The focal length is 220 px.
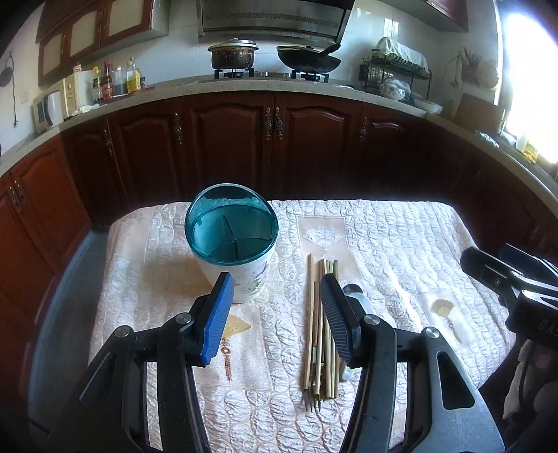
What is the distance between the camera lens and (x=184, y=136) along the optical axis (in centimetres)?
82.4

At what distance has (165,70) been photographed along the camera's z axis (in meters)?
1.019

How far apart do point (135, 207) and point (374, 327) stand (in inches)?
48.96

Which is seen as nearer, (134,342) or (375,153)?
(134,342)

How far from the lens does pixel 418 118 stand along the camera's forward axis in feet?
2.734

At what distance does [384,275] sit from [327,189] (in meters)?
0.807

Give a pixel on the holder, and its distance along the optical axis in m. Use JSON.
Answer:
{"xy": [232, 240], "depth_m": 0.283}

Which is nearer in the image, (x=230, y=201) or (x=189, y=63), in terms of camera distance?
(x=230, y=201)

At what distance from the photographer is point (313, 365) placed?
240mm

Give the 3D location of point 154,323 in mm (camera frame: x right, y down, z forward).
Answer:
(-180, 140, 260)

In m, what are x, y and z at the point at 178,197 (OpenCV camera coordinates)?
(-0.500, -0.161, 1.022)

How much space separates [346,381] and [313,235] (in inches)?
10.47

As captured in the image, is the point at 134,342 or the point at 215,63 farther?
the point at 215,63

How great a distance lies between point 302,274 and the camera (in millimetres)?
353

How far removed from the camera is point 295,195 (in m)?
1.107

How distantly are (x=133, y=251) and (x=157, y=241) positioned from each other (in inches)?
2.03

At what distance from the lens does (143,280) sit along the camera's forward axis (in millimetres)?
307

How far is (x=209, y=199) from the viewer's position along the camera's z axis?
0.286 meters
